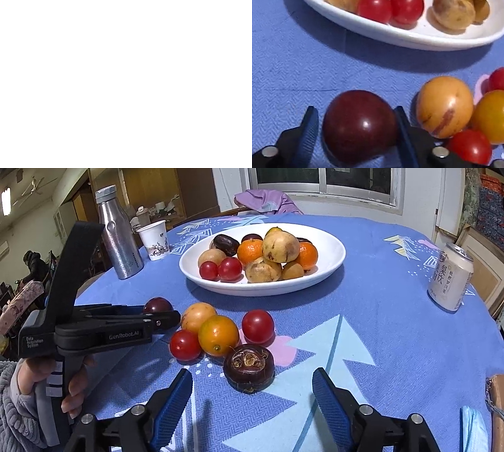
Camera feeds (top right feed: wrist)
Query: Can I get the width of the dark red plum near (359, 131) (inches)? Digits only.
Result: 1.6
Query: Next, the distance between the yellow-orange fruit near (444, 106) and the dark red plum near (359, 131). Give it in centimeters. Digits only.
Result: 5.3
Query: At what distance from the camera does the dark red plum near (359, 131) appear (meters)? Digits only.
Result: 0.094
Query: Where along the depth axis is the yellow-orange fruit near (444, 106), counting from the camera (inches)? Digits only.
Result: 4.4
